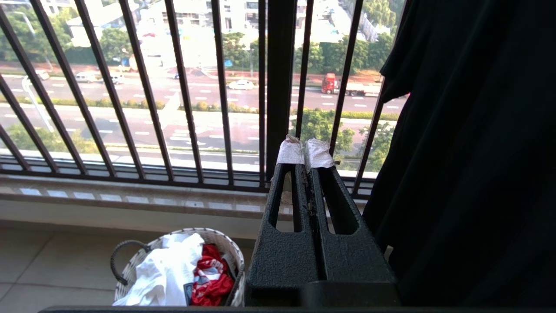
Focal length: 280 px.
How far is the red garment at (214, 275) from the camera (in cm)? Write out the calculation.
True size ≈ 8.0 cm
Edge pixels: (193, 273), (230, 277)
Size in pixels = sqrt((230 - 193)^2 + (277 - 273)^2) = 37 px
Depth = focal length * true size / size in pixels = 280 * 8.0 / 37 = 60.5 cm
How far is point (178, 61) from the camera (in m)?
0.886
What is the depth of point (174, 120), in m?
1.077
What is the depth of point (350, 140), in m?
1.164
